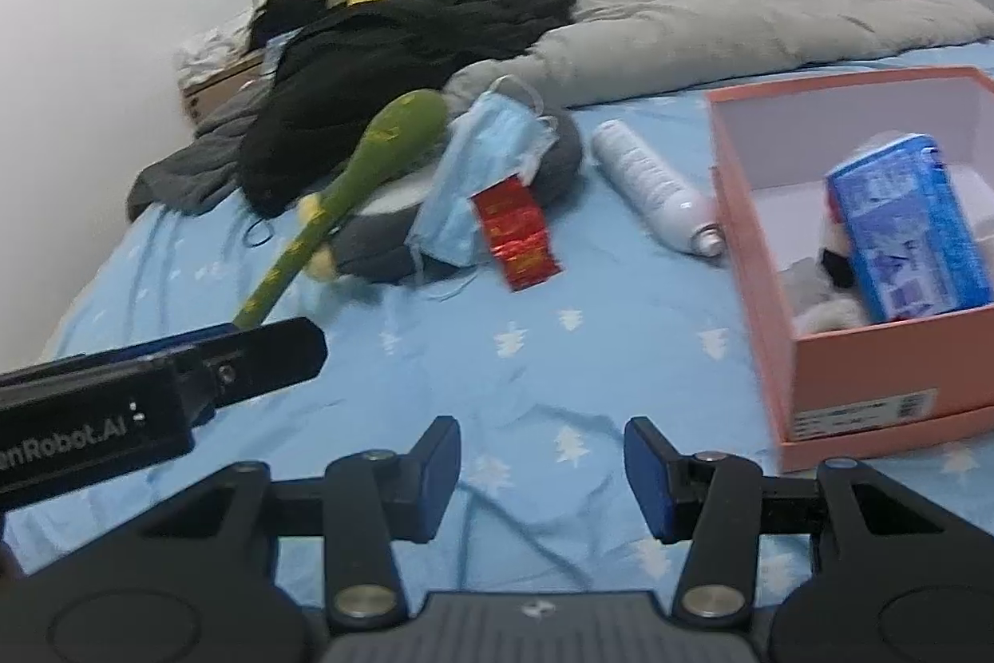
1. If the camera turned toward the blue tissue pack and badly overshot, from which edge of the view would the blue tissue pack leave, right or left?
Left.
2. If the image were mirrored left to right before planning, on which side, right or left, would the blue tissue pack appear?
Left.
